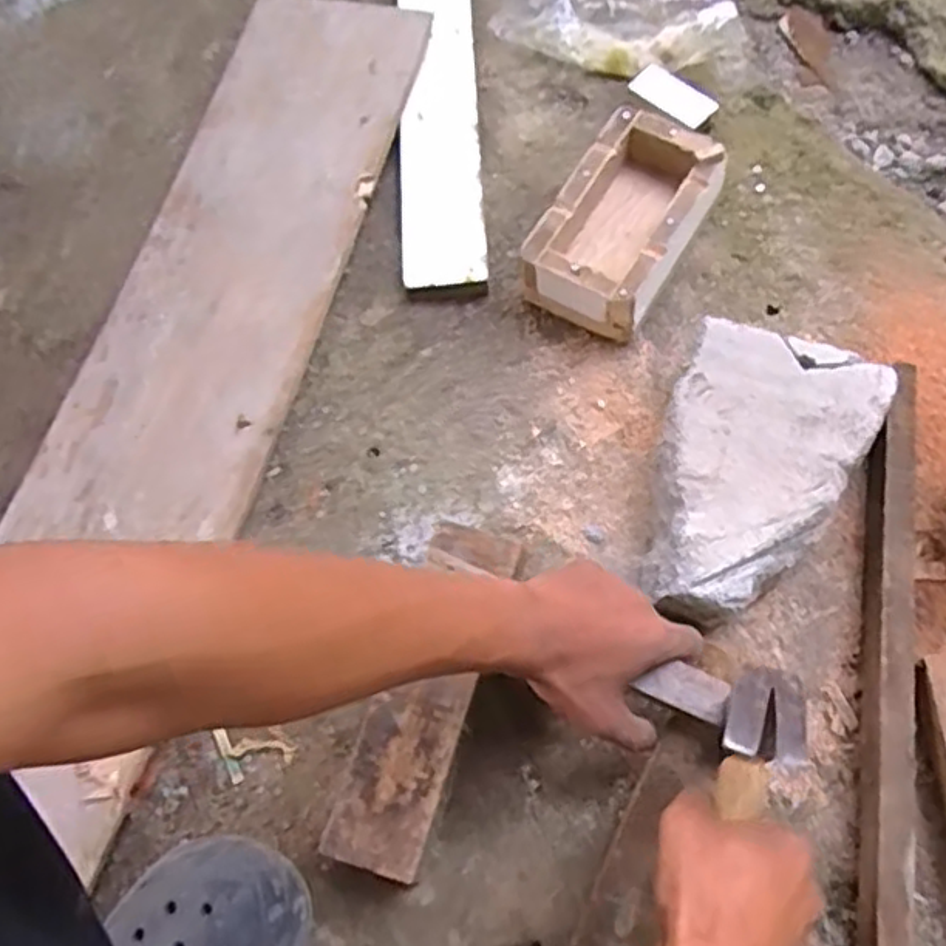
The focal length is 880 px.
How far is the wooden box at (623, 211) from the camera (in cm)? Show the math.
Opposite edges: (675, 124), (557, 318)
Real span ≈ 18.0 cm
Apparent span = √((675 - 557)² + (318 - 124)²) = 227 px
Distance from the camera = focal length × real span / apparent span = 880 × 18.0 / 227 = 69.8 cm
